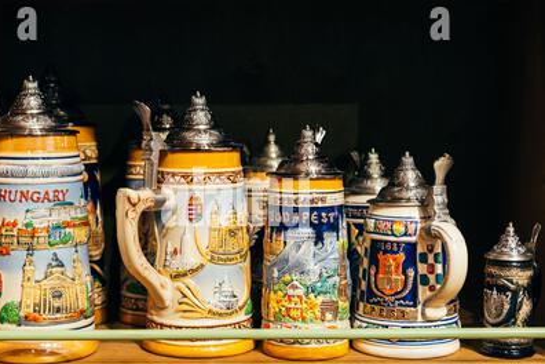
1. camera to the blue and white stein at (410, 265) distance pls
45.3 in
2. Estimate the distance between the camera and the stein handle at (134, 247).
44.4 in
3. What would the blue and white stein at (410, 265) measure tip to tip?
6.6 in
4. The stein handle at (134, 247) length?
4.0 in
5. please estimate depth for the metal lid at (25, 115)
44.6 in
